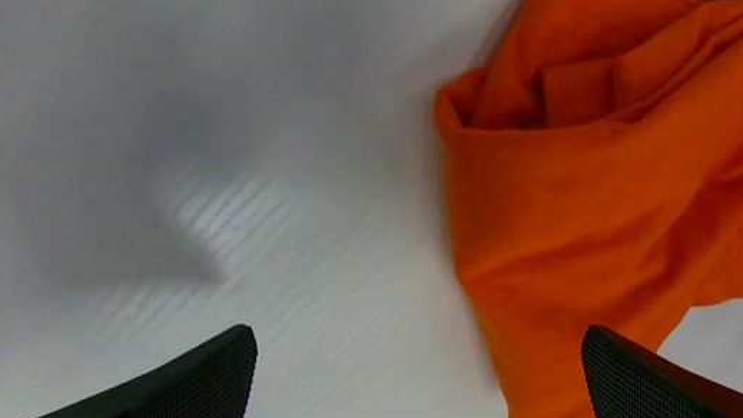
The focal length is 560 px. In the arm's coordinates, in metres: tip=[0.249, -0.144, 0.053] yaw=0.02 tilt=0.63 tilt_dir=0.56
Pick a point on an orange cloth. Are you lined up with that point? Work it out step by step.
Orange cloth: at (667, 151)
Going straight down, the gripper lands at: (345, 270)
Gap right in the picture ≈ 0.084 m
Gap up in the picture ≈ 0.039 m
Picture right, in the arm's axes = (cos(yaw), sin(yaw)) = (cos(0.02), sin(0.02)) = (1.000, 0.020)
Picture up, in the arm's axes = (-sin(yaw), cos(yaw)) = (-0.020, 1.000)
Move = gap right · picture right + gap up · picture up = 0.084 · (1.000, 0.020) + 0.039 · (-0.020, 1.000) = (0.083, 0.041) m
New position = tip + move = (0.249, -0.144) + (0.083, 0.041) = (0.332, -0.103) m
Length of the move = √(0.083² + 0.041²) = 0.093 m
Lined up (within 0.02 m)? 0.093 ≥ 0.02, so no
